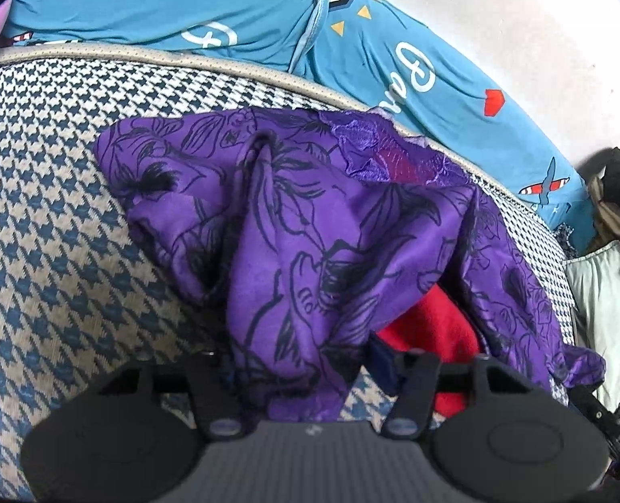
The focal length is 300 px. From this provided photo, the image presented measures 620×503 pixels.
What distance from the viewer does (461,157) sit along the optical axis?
46.5 cm

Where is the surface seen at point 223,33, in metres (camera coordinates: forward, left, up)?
(0.296, 0.110, 0.280)

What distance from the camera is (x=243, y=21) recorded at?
0.955 feet

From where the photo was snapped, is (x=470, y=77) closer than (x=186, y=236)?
No

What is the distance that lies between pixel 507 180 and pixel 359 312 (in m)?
0.582

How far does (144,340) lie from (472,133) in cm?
54.8

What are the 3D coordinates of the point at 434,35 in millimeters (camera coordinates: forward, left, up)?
(346, -189, 338)

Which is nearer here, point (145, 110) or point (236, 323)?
point (236, 323)

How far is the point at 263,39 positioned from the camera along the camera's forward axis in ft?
1.028

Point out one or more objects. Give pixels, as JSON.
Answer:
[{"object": "houndstooth bed cover", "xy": [45, 253]}, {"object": "purple flower-print garment", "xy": [306, 232]}]

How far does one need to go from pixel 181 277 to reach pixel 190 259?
0.43 inches

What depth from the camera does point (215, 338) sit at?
6.80 inches

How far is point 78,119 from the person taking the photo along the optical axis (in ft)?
0.647

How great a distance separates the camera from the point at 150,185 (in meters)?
0.160

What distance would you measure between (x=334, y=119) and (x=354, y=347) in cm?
21.9

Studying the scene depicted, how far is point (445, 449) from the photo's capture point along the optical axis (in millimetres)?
48

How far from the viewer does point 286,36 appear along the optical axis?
0.316m

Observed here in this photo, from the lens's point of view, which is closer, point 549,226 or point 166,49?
point 166,49
